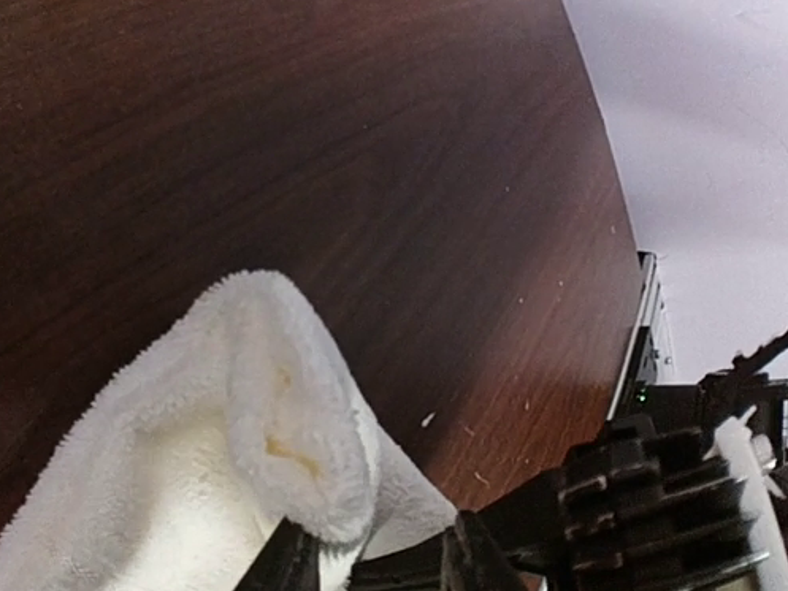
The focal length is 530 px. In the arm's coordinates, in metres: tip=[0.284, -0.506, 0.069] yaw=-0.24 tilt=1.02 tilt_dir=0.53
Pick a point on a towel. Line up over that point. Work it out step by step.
Towel: at (238, 425)
Going straight down, the gripper lands at: (260, 499)
Error right in the picture ~ -0.005 m
Error up in the picture ~ 0.018 m
Picture right, in the arm's axes = (cos(yaw), sin(yaw)) = (cos(-0.24), sin(-0.24)) = (0.971, -0.238)
Picture up, in the arm's axes = (-sin(yaw), cos(yaw)) = (0.238, 0.971)
Move = error right * picture right + error up * picture up = -0.005 * (0.971, -0.238) + 0.018 * (0.238, 0.971) = (-0.001, 0.019) m
Goal = tip + move = (0.284, -0.506) + (-0.001, 0.019) = (0.283, -0.487) m
Length of the move = sqrt((-0.001)**2 + 0.019**2) = 0.019 m
Lined up already (within 0.02 m)? 0.019 < 0.02, so yes
